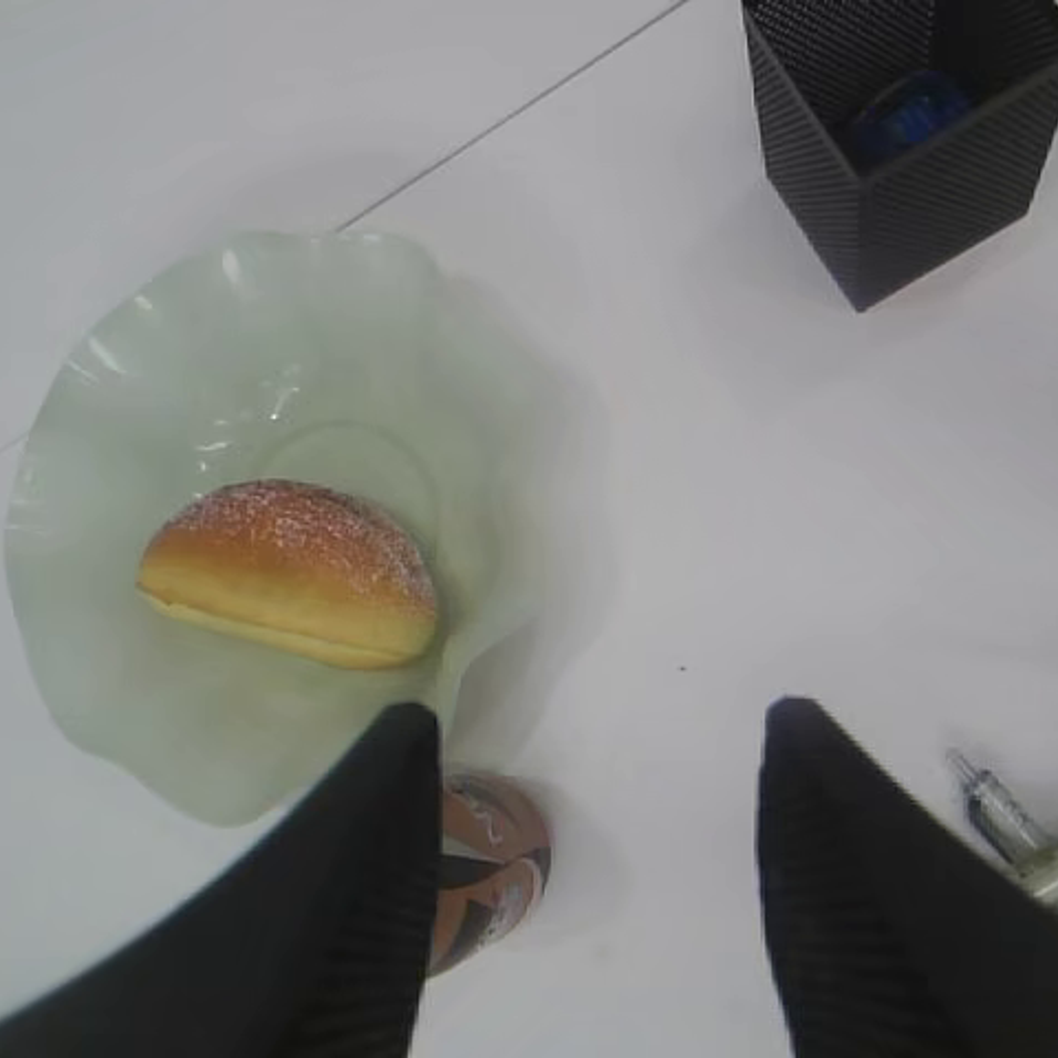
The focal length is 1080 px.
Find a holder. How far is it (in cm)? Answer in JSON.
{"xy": [907, 155], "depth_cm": 30.7}
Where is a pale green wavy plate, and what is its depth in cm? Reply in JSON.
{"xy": [247, 331], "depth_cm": 43.8}
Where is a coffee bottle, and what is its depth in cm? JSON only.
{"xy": [499, 847], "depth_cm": 34.1}
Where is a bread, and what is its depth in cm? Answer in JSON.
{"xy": [292, 574], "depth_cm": 37.7}
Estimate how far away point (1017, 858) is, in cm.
35.2
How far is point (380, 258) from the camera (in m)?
0.412
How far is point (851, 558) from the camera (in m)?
0.393
